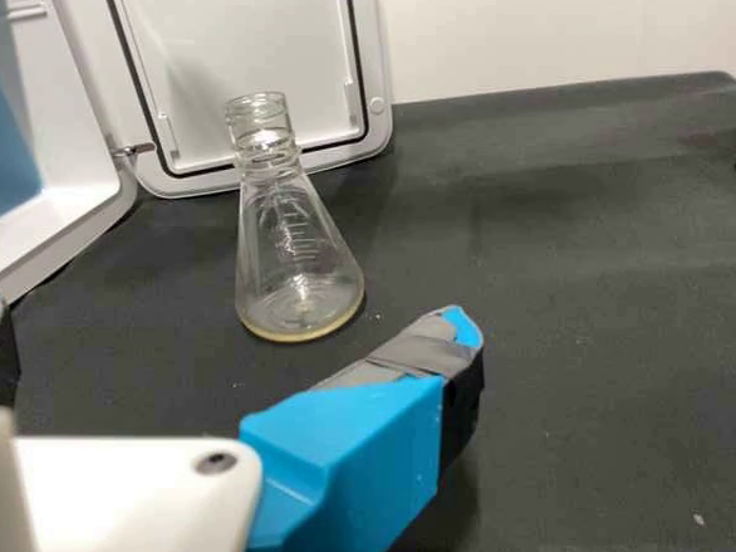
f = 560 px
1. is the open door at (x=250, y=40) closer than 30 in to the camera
yep
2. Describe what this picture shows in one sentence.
A clear conical flask stands on a dark surface in front of a white open door, with a blue gripper finger partly wrapped in grey tape in the foreground.
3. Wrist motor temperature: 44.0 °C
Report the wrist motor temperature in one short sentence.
The wrist motor temperature is 44.0 °C.
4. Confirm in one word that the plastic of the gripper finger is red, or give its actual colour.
Blue
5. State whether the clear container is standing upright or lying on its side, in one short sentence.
It is standing upright.
